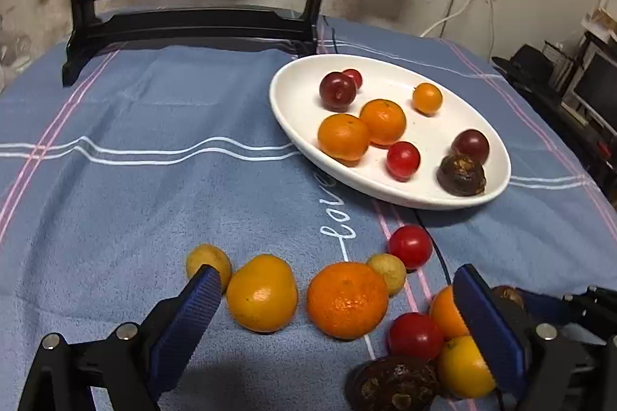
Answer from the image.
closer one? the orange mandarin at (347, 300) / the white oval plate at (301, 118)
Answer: The orange mandarin.
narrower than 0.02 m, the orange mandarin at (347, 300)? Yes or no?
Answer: No.
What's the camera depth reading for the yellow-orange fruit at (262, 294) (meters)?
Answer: Approximately 0.14 m.
